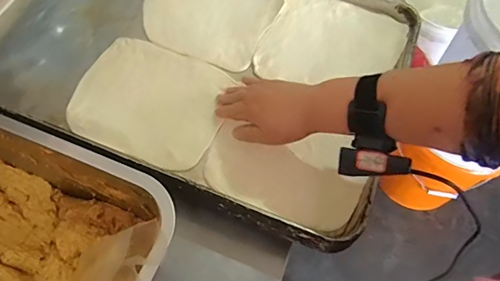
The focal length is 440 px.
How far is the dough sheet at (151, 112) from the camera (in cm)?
58.4
